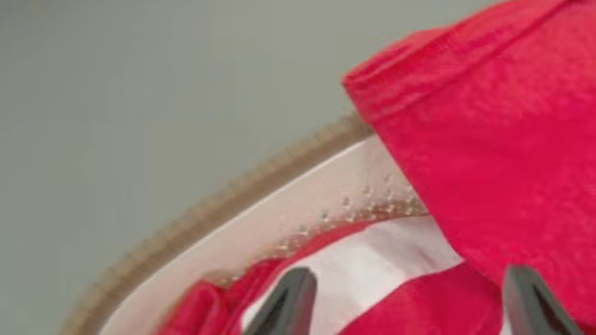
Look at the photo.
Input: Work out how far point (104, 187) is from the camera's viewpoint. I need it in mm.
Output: Around 387 mm.
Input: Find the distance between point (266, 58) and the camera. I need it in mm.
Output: Around 422 mm.
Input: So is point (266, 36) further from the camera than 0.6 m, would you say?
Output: No.
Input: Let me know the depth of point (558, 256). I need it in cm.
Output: Around 19.2 cm.
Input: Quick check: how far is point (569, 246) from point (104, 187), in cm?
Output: Around 33.0 cm.
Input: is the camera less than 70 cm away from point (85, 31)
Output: Yes.
